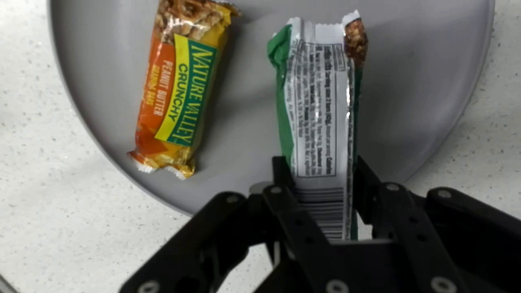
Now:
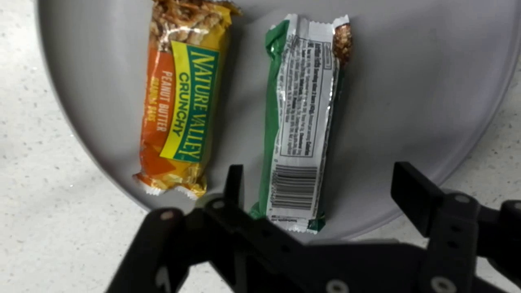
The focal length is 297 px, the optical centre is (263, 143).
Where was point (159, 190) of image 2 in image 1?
[151, 168]
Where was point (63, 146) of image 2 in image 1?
[61, 119]
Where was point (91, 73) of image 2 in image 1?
[95, 54]
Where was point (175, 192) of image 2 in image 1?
[165, 171]
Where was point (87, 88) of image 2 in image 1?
[90, 68]
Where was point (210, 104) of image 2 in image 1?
[204, 96]
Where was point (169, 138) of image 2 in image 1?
[164, 122]
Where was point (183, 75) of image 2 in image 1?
[182, 66]
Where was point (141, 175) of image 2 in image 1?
[134, 153]
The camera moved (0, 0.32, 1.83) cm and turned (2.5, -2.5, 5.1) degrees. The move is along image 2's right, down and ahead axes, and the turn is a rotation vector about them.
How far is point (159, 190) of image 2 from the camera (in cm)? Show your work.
Same point in image 1: (151, 168)
Lens distortion: small
With the camera's turn undone = (151, 168) rotated by (-2.5, 2.5, -5.1) degrees = (168, 190)
Disparity in x = 168 − 159 = 9 px, too small to triangulate
Depth by eye ≈ 18.9 cm
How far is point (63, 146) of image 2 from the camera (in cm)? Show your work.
Same point in image 1: (61, 119)
Lens distortion: small
With the camera's turn undone = (61, 119) rotated by (-2.5, 2.5, -5.1) degrees = (79, 149)
Disparity in x = 79 − 63 = 16 px
Pixels from centre = 79 − 263 = -184 px
Depth = (focal length × move right − pixels from centre × move ahead) ÷ disparity = (297 × 0 − (-184) × 1.83) ÷ 16 = (0 − (-336.72)) ÷ 16 = 336.72 ÷ 16 = 21.0 cm
